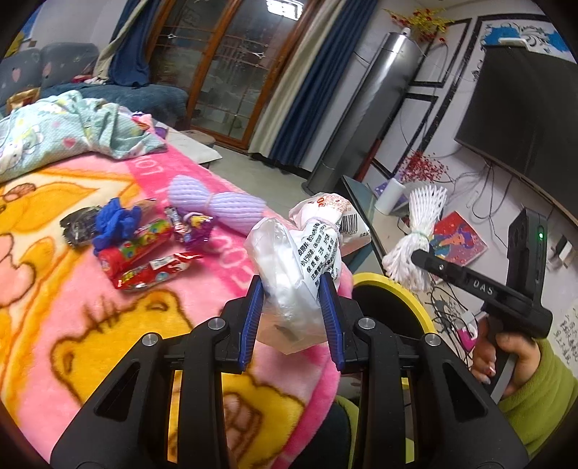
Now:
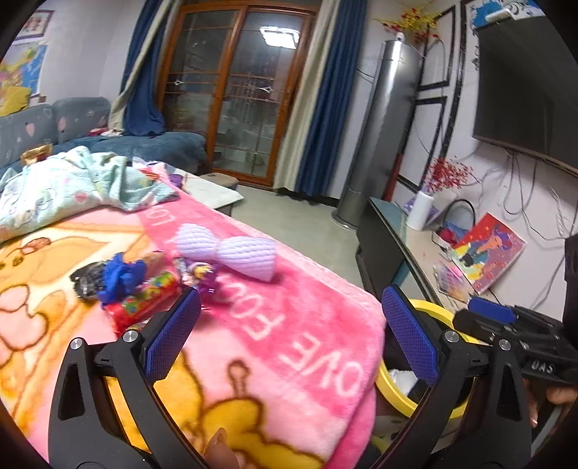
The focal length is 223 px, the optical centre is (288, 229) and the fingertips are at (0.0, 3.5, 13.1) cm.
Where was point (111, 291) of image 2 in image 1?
[109, 235]
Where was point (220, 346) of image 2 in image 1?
[212, 292]
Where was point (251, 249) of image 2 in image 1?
[242, 205]
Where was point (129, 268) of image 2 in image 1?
[127, 213]
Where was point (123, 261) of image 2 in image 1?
[120, 205]
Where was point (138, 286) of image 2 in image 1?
[135, 232]
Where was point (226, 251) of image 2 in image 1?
[218, 204]
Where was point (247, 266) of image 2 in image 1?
[236, 220]
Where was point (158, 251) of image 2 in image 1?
[151, 199]
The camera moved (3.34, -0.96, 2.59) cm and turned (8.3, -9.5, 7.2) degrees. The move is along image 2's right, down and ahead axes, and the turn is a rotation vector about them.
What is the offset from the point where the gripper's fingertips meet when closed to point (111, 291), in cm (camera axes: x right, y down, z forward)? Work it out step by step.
Match in image 1: (109, 235)
Lens distortion: too large to triangulate
Depth ≈ 16.1 cm
Right of the camera ≈ -17.5 cm
Down from the camera ≈ 6.1 cm
Offset = (right, down, depth) - fingertips = (-17.5, 6.1, 16.1) - (0.0, 3.5, 13.1) = (-17.5, 2.6, 3.0) cm
Would the fingertips close on that exact spot? no
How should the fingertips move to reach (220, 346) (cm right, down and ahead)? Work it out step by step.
Match in image 1: (212, 292)
Lens distortion: too large to triangulate
Depth ≈ 19.2 cm
Right of the camera ≈ -6.7 cm
Down from the camera ≈ 11.6 cm
Offset = (right, down, depth) - fingertips = (-6.7, 11.6, 19.2) - (0.0, 3.5, 13.1) = (-6.7, 8.1, 6.1) cm
Would the fingertips close on that exact spot? no
